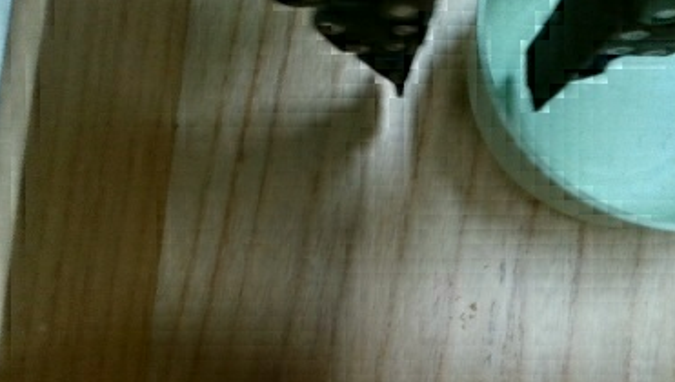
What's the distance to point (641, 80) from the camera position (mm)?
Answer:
201
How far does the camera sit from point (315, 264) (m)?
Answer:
0.205
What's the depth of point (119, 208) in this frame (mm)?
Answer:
175
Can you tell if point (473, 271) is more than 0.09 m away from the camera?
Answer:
Yes
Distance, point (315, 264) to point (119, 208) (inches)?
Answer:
2.7
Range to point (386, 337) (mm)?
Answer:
201
